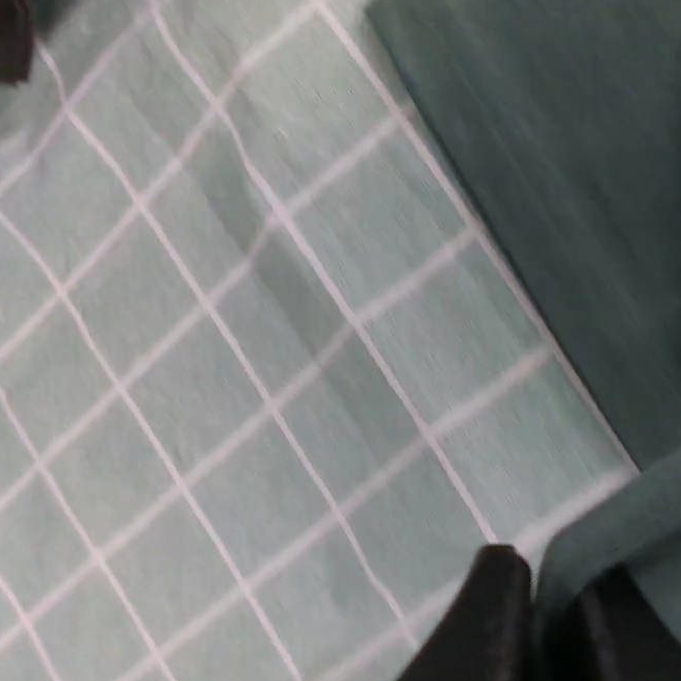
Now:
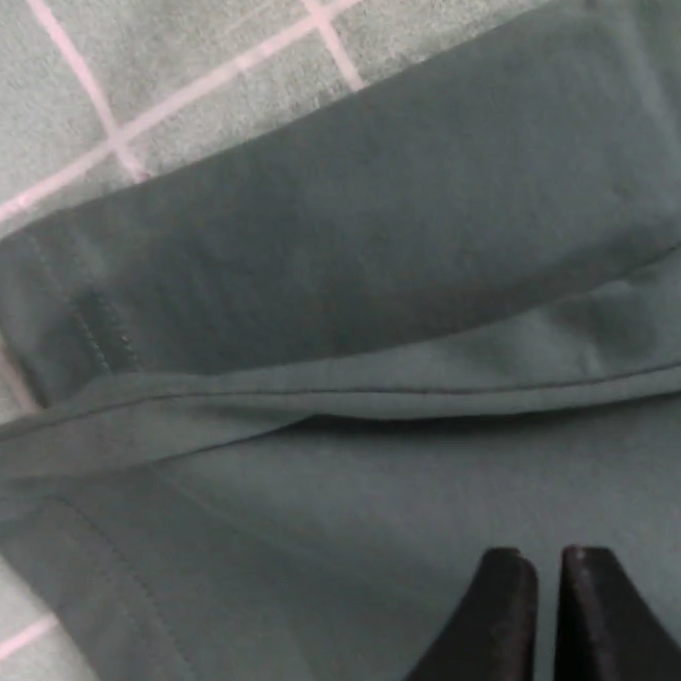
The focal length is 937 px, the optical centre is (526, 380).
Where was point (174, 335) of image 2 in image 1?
[501, 36]
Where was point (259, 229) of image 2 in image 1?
out of view
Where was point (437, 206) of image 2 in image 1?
out of view
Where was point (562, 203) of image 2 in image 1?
out of view
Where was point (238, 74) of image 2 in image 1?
out of view
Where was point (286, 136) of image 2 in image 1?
out of view
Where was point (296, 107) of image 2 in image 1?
out of view
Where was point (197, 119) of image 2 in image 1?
out of view
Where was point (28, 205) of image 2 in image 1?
out of view
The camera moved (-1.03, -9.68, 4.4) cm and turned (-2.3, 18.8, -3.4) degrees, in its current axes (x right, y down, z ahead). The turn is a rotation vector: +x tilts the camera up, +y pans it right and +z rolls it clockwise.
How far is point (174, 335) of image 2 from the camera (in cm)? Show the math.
In image 1: (501, 36)
Lens distortion: small
Without the rotation = (501, 36) rotated by (2.3, -18.8, 3.4) degrees = (200, -41)
Disparity in y = -41 - 335 = -376 px
Pixels from centre = -41 - 380 = -421 px
Depth = (focal length * move down - pixels from centre * move ahead) / disparity = (937 * (-9.68) - (-421) * 4.4) / (-376) = (-9070.16 - (-1852.4)) / (-376) = -7217.76 / (-376) = 19.2 cm
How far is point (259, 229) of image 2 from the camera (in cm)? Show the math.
In image 1: out of view, so can't triangulate
Depth ~ 18.6 cm
